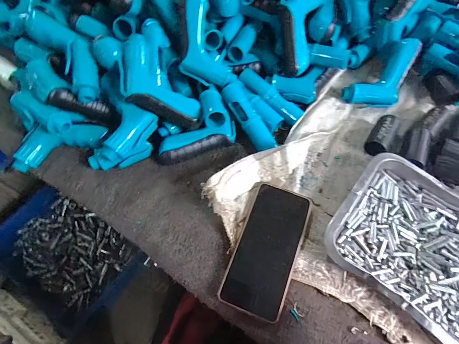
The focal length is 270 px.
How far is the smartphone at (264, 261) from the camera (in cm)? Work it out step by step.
Edges: (290, 192), (245, 313)
Actual size across the line of sight ≈ 16.4 cm
Size in pixels = sqrt((290 - 245)^2 + (313 - 192)^2) = 129 px
Distance from the camera = focal length * actual size / size in pixels = 270 * 16.4 / 129 = 34.3 cm
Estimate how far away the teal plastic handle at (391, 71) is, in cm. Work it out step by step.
Edges: (352, 103), (417, 39)
Actual size across the line of sight ≈ 15.2 cm
Size in pixels = sqrt((417 - 352)^2 + (103 - 39)^2) = 91 px
Distance from the camera = focal length * actual size / size in pixels = 270 * 15.2 / 91 = 45.1 cm
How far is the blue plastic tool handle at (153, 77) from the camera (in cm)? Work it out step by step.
Edges: (144, 22), (196, 128)
Actual size across the line of sight ≈ 16.8 cm
Size in pixels = sqrt((196 - 144)^2 + (128 - 22)^2) = 118 px
Distance from the camera = focal length * actual size / size in pixels = 270 * 16.8 / 118 = 38.4 cm
